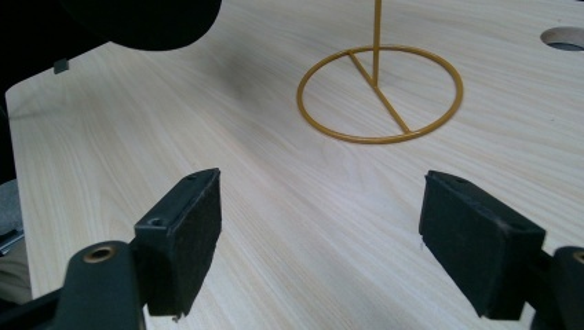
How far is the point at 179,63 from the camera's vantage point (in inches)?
16.60

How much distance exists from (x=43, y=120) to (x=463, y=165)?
484mm

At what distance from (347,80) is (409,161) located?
0.415ft

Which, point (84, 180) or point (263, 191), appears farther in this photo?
point (84, 180)

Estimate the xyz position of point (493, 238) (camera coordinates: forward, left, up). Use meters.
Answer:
(0.068, -0.047, -0.017)

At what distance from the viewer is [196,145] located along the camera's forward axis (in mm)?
299

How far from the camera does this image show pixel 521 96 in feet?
0.85

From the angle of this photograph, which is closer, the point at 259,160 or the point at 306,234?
the point at 306,234

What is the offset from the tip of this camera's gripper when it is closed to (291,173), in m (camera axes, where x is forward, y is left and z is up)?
(0.140, 0.009, -0.001)

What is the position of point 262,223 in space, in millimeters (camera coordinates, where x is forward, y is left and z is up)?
(225, 22, -44)

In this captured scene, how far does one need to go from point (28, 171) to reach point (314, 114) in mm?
311

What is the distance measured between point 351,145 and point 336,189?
0.05 metres

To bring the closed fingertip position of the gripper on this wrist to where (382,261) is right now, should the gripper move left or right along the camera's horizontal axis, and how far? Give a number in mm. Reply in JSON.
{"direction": "right", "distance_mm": 49}

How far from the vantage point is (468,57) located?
12.20 inches

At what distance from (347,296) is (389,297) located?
24mm

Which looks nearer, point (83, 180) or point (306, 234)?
point (306, 234)

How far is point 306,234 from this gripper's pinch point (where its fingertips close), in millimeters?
109

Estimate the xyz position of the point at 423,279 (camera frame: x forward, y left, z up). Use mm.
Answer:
(178, -79, -69)

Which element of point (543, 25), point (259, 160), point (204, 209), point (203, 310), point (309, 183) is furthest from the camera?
point (543, 25)

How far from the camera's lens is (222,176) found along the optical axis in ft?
0.87

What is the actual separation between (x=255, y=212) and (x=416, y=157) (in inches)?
5.31

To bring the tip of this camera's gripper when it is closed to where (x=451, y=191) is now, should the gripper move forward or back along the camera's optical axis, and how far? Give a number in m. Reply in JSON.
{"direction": "back", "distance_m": 0.028}

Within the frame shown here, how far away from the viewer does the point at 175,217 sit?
69 mm

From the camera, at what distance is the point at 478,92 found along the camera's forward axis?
27.3 cm

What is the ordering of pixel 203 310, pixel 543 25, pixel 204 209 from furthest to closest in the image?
pixel 543 25 → pixel 203 310 → pixel 204 209

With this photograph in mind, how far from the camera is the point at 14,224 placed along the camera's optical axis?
1167mm

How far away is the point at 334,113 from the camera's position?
29.1 centimetres
